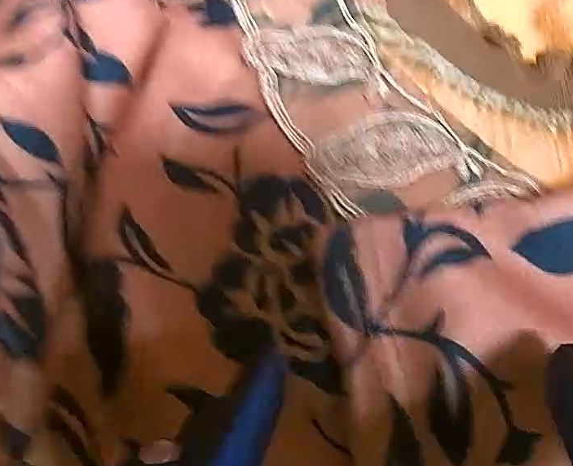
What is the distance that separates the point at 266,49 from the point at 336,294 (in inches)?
3.58

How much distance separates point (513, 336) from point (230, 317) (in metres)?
0.075

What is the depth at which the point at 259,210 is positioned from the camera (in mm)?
148

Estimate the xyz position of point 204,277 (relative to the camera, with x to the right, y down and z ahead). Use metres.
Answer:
(-0.023, 0.012, 0.139)

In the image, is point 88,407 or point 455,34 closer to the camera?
point 88,407

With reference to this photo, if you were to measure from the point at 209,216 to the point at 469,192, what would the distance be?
0.266 feet

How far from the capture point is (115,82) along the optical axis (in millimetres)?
149

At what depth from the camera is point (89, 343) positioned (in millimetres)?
127

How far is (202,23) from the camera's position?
0.555 ft

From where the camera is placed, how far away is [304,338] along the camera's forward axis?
134 mm

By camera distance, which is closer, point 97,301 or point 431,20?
point 97,301

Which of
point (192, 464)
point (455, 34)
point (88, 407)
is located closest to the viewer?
point (192, 464)

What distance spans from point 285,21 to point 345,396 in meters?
0.129

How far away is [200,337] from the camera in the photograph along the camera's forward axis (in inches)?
5.23

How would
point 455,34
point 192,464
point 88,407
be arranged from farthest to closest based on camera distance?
point 455,34 > point 88,407 > point 192,464

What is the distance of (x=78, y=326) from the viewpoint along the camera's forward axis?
0.128 metres

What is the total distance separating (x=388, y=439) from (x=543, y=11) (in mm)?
175

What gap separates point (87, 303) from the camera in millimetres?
132

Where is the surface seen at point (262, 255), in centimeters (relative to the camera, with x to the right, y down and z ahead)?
(-0.7, 0.6, 14.3)

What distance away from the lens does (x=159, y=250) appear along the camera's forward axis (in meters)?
0.140

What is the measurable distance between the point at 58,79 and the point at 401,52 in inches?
4.66

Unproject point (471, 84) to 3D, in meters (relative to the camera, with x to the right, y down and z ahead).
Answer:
(0.065, -0.054, 0.168)

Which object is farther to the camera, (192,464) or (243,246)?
(243,246)
